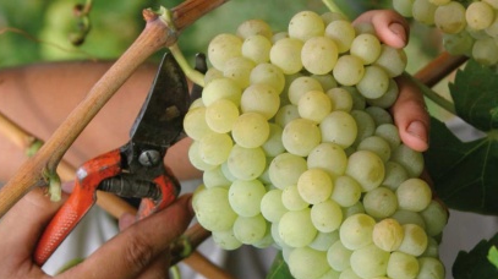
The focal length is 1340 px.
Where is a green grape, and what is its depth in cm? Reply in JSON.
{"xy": [213, 209], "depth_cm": 66.8}
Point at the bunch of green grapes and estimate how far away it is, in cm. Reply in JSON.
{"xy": [327, 180], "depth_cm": 62.5}
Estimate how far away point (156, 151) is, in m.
0.714
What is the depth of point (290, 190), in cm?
63.4
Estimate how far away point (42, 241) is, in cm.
75.9
